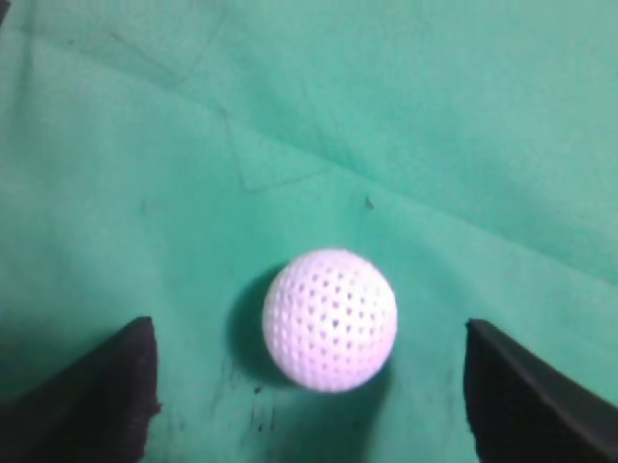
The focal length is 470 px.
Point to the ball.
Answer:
[331,319]

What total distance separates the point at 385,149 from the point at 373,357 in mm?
75

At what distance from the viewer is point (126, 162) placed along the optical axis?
0.589 ft

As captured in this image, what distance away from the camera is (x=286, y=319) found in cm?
13.8

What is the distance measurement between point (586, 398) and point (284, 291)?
8.2 centimetres

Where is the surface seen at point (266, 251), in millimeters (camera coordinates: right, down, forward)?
(-16, 14, 175)

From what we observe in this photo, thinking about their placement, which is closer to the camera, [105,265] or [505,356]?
[505,356]

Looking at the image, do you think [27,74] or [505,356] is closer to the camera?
[505,356]

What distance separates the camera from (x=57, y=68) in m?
0.182

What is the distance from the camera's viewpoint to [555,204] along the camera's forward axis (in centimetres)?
16.8

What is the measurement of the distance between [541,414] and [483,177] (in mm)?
102

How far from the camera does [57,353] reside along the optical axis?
18.0 centimetres

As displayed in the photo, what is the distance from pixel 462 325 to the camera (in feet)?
0.558

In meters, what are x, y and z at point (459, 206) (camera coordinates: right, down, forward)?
(0.053, -0.003, 0.171)

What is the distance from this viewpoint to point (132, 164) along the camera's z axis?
0.588 feet

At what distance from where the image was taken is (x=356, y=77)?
0.174 metres

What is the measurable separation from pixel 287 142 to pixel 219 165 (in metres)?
0.027

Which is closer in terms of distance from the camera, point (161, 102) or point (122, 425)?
point (122, 425)
